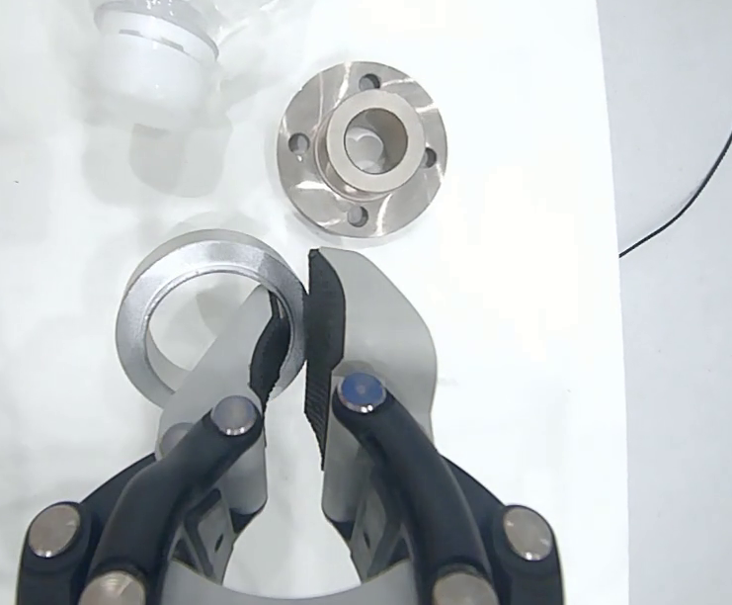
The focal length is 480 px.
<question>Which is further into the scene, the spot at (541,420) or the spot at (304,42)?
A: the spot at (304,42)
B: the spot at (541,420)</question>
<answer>B</answer>
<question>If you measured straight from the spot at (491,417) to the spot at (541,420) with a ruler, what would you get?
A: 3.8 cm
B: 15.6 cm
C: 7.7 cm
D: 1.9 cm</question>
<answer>D</answer>
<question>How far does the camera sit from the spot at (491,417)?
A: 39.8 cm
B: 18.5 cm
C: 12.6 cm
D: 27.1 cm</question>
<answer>B</answer>
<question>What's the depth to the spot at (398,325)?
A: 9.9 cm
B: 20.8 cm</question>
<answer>A</answer>
